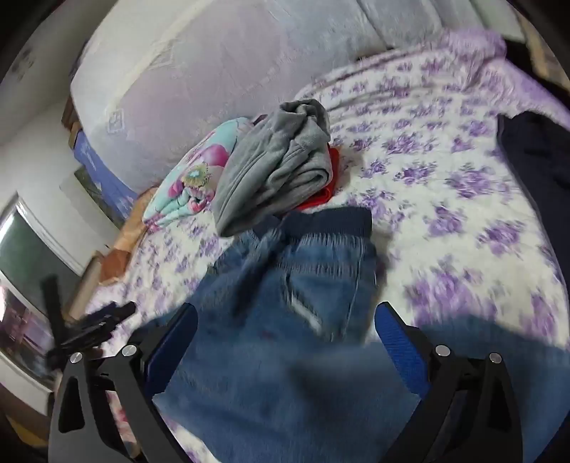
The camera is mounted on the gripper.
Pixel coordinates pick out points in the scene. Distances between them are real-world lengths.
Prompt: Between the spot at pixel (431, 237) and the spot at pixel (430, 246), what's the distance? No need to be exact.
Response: 12 mm

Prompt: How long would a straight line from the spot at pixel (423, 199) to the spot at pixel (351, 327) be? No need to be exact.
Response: 178 mm

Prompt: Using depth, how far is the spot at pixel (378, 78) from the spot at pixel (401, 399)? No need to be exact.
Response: 680 mm

